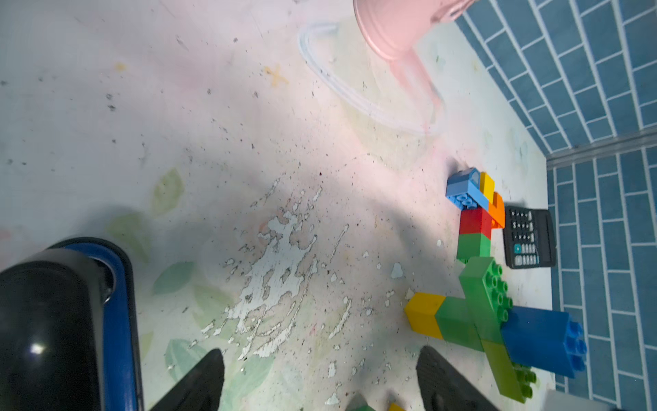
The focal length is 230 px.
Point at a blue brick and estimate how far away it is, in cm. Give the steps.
Location: (544, 338)
Opposite edges: (537, 367), (552, 311)
Size in the image = √((552 − 537)² + (367 − 311)²) = 58 px
Real size ≈ 4.3 cm
Distance from the camera = focal length × real size / size in the image = 230 × 4.3 / 58 = 17.1 cm
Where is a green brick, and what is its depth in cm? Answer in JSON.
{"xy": [473, 243], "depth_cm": 33.7}
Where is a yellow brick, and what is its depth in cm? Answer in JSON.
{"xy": [421, 310], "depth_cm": 25.6}
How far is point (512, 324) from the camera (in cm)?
19.2
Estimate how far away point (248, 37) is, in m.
0.197
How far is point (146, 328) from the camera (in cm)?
14.1
